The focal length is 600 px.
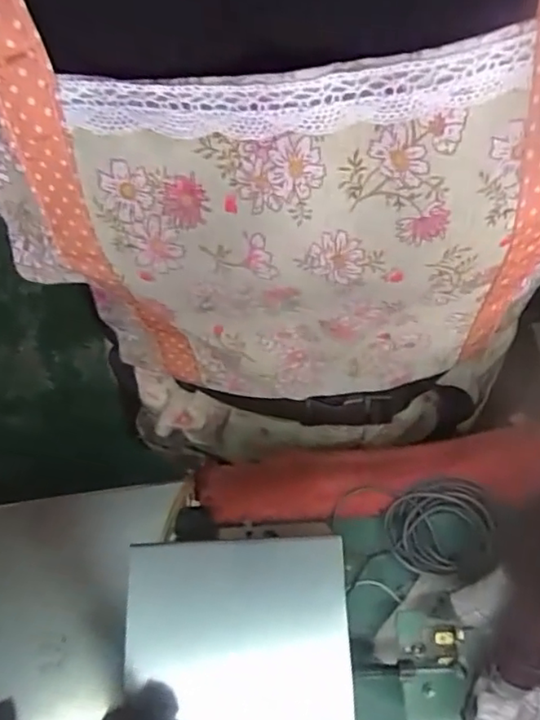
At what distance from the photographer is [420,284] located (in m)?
0.255

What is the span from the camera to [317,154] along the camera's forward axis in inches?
8.60

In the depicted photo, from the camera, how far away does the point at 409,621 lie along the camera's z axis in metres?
0.367

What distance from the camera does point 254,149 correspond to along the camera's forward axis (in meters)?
0.219

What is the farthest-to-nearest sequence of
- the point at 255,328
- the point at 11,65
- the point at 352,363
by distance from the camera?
the point at 352,363 → the point at 255,328 → the point at 11,65

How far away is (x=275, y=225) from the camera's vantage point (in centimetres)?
23.4

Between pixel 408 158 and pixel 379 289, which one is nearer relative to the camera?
pixel 408 158

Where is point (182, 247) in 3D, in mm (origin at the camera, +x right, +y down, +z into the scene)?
(-35, -45, 242)

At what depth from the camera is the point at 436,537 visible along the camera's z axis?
415mm

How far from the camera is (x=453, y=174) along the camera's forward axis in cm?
21.7

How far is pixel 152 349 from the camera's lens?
0.358 m

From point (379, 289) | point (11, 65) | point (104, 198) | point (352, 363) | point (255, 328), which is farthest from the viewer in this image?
point (352, 363)

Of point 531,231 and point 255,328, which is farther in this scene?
point 255,328

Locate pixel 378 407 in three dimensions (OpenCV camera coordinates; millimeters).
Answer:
(73, 32, 404)

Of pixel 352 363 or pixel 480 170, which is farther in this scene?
pixel 352 363

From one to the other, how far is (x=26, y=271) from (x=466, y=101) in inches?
7.81

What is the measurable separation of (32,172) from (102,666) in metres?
0.357

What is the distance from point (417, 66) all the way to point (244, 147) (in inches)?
2.54

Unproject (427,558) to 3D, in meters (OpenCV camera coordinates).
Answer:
(0.108, 0.136, 0.408)

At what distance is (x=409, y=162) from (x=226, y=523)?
29.0 centimetres

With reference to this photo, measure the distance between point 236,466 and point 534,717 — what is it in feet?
0.751

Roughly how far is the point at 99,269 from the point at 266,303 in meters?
0.073

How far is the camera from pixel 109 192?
9.09 inches
